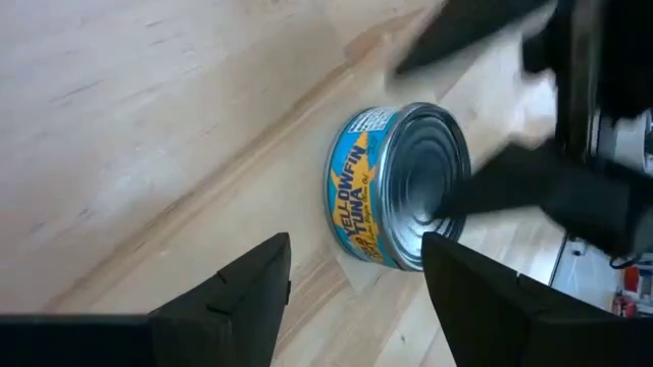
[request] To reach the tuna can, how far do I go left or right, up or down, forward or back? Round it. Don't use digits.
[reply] right two centimetres, up two centimetres and forward three centimetres
